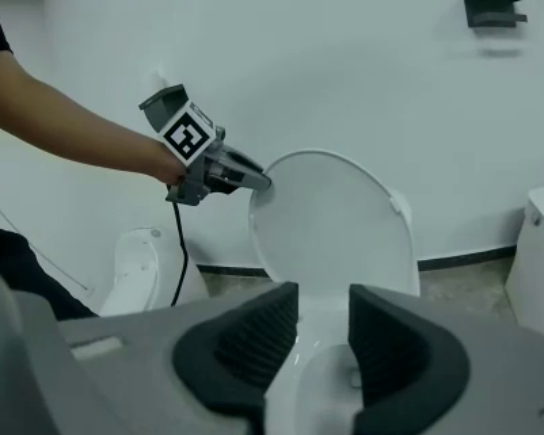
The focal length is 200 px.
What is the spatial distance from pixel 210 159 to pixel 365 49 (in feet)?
1.70

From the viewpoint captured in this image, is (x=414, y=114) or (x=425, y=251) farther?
(x=425, y=251)

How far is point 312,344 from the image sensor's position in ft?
1.56

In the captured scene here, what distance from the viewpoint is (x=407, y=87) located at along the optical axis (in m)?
0.43

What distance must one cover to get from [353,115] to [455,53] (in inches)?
14.52

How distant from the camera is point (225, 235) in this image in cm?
117.9

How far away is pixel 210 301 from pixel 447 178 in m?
0.79

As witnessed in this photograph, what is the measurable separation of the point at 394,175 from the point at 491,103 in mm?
414

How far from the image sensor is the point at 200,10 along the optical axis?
49.3cm

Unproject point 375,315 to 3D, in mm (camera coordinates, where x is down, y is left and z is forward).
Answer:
(47, -44, 83)

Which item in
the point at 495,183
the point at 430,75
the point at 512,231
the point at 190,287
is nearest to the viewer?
the point at 430,75

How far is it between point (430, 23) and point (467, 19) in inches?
4.53

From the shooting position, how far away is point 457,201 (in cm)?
57.2

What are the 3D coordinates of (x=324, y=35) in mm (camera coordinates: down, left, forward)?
(-514, -123, 430)

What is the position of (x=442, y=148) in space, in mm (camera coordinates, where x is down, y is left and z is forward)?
(-213, -547, 486)

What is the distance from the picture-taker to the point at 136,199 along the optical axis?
4.247 ft

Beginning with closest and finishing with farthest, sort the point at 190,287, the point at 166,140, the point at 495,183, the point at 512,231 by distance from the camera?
1. the point at 166,140
2. the point at 495,183
3. the point at 512,231
4. the point at 190,287

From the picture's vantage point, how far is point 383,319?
0.08 m

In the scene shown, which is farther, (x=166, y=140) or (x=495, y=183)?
(x=495, y=183)

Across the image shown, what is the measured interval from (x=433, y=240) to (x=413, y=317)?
3.024 ft

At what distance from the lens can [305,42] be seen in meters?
0.46

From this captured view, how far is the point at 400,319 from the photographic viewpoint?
66 millimetres

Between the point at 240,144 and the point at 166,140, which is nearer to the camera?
the point at 166,140
